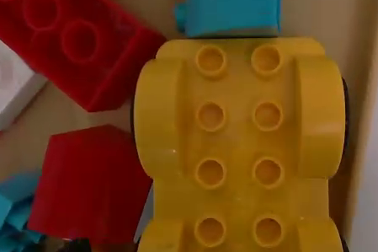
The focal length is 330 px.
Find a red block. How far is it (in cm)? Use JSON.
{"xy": [91, 181], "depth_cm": 9.7}
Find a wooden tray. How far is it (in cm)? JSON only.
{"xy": [371, 94], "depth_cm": 10.7}
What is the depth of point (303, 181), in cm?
8.9
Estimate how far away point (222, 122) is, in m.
0.087
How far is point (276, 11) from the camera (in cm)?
8.6
